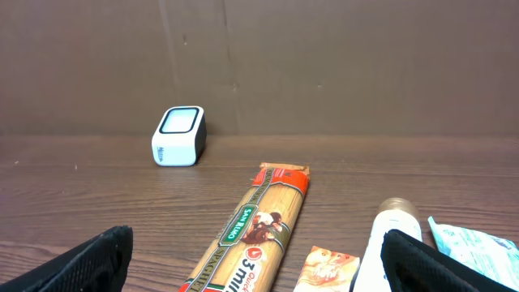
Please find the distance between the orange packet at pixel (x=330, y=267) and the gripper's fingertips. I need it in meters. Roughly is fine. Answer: 0.20
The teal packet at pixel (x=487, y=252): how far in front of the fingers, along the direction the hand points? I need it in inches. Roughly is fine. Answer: 5
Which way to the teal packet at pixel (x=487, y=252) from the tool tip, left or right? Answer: right
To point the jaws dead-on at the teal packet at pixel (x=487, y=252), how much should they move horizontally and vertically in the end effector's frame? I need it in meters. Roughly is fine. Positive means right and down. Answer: 0.24, 0.14
